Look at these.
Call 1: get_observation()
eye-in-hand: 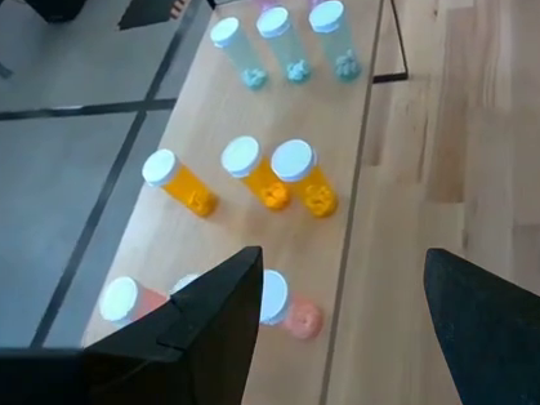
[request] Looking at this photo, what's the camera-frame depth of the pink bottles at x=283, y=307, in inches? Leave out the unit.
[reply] 8
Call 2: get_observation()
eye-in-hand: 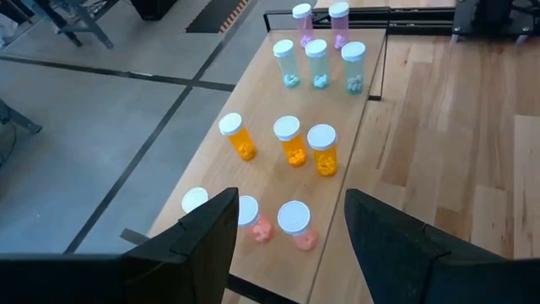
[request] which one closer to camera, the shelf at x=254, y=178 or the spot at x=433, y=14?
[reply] shelf at x=254, y=178
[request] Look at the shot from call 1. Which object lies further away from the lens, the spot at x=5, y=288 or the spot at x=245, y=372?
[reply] spot at x=5, y=288
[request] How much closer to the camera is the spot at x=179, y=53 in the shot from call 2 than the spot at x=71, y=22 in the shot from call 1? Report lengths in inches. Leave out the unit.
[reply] 22
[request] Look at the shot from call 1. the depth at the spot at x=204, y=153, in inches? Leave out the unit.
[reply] 15
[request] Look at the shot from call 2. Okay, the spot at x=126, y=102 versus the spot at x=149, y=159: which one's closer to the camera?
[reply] spot at x=149, y=159
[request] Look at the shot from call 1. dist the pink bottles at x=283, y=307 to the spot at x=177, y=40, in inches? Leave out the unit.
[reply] 98
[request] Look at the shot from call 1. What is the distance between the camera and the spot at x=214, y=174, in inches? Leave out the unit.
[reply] 14
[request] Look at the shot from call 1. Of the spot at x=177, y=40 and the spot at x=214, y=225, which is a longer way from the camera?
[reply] spot at x=177, y=40
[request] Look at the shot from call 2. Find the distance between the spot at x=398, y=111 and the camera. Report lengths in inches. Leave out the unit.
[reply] 20
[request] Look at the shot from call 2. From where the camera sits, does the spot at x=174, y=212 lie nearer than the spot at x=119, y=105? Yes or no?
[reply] Yes
